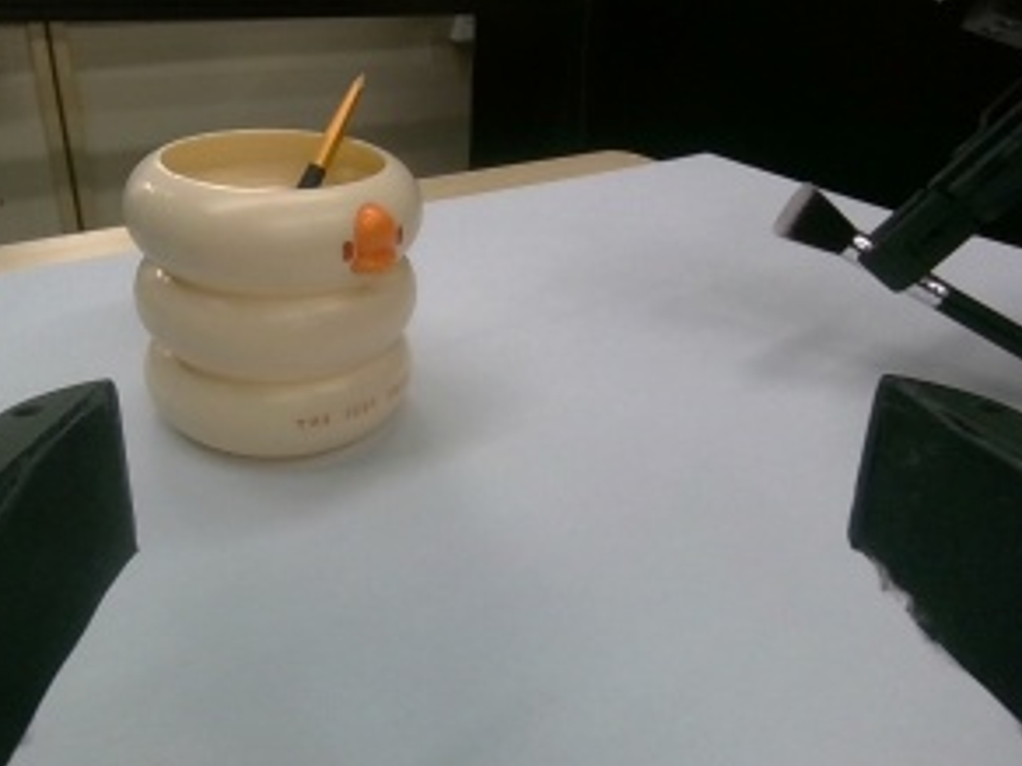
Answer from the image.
To tow the cup toward the nearer side edge of the picture, do you pull it left? Answer: Yes
Bucketing x into two bins where bin 0 is the right half, which does the cup fall in, column 0 or column 1? Answer: Column 1
